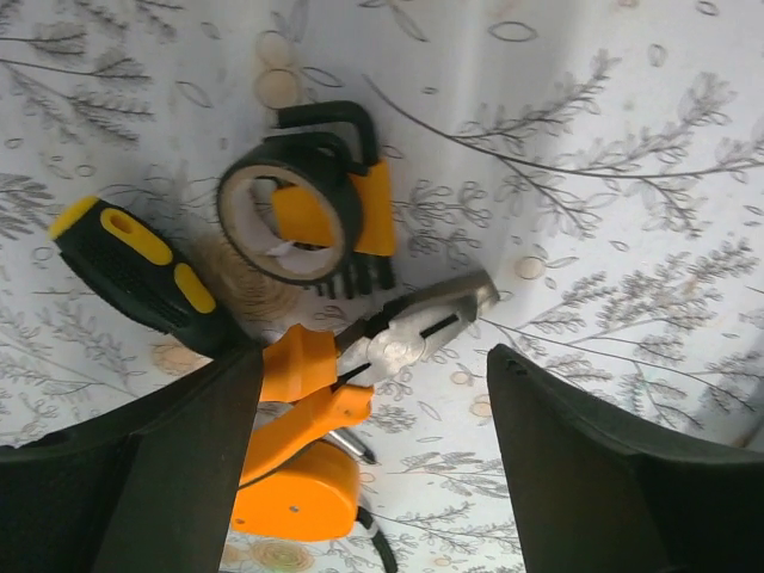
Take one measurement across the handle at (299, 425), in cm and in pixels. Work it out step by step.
True span ≈ 1.3 cm
Opposite edges: (290, 410), (309, 443)
Span in the image = √((309 - 290)² + (443 - 410)²) = 38 px
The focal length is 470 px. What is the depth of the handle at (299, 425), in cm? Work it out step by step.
Depth = focal length × true span / span in the image = 470 × 1.3 / 38 = 16.1 cm
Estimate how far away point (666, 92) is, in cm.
11.8
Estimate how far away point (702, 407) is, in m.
0.181
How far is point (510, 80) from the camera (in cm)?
12.0
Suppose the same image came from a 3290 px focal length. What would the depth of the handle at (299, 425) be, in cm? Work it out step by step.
Depth = focal length × true span / span in the image = 3290 × 1.3 / 38 = 112.6 cm
